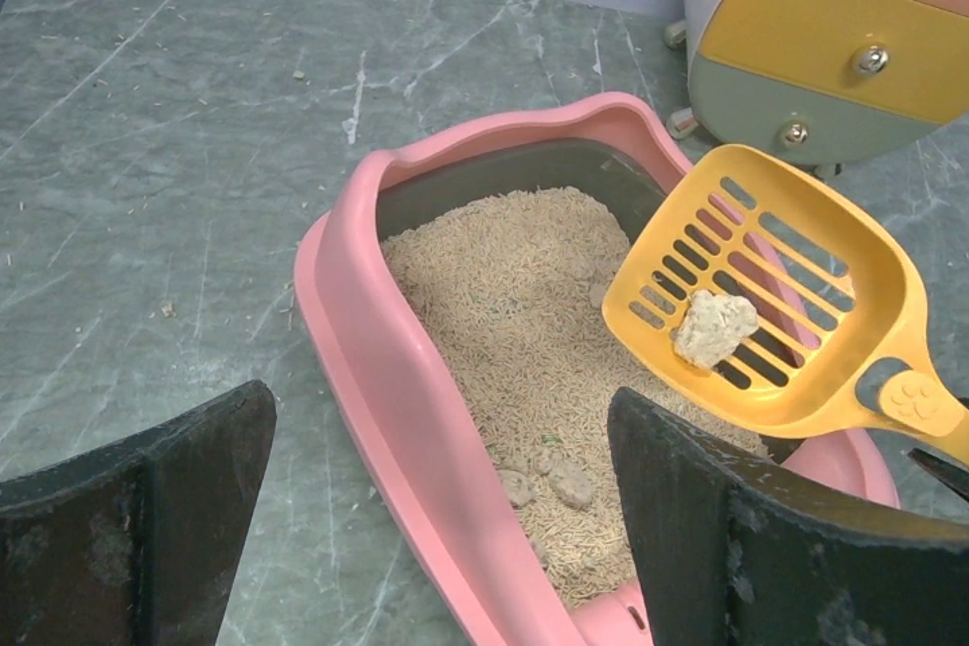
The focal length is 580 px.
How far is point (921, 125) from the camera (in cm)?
46.7
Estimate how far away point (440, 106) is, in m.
0.495
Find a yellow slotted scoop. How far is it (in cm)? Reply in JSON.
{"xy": [747, 205], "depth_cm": 26.5}
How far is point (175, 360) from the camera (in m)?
0.365
